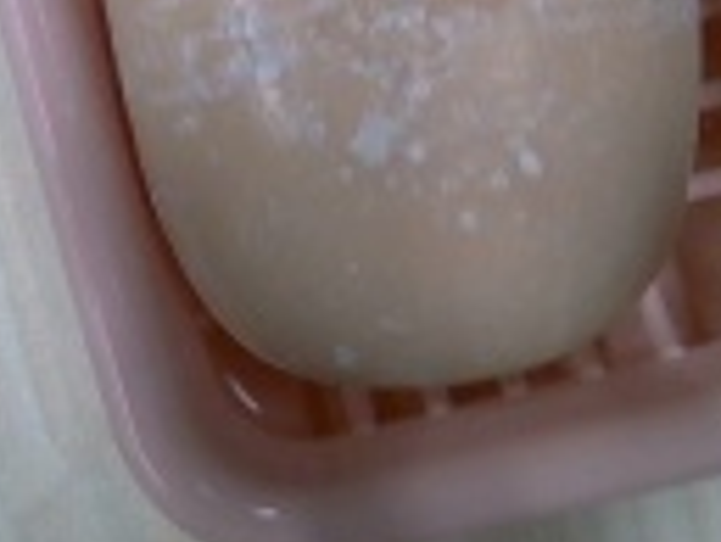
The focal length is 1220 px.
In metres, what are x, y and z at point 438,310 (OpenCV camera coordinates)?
(0.007, 0.003, 0.115)

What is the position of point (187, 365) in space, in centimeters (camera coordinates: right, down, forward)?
(-1.8, 1.0, 12.8)

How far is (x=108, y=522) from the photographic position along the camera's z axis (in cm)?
16.0

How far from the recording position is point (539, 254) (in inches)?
4.46

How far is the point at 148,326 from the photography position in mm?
125

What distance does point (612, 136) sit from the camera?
0.11 metres

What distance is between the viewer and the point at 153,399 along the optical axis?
0.13m

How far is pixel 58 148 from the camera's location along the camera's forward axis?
0.12 metres

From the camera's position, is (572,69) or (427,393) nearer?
(572,69)

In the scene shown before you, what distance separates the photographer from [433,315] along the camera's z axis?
0.378 ft

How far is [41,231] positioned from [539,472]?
6.8 cm

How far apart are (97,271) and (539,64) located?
0.05 metres

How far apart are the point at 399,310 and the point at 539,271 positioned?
0.01 meters

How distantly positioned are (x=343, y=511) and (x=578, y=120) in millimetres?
48

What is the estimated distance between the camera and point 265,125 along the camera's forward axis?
11.0 centimetres

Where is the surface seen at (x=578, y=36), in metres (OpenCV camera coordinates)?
(0.019, -0.021, 0.109)

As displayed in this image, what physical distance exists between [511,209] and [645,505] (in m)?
0.07

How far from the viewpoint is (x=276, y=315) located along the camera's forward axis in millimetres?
118

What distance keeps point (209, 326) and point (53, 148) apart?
0.085 feet
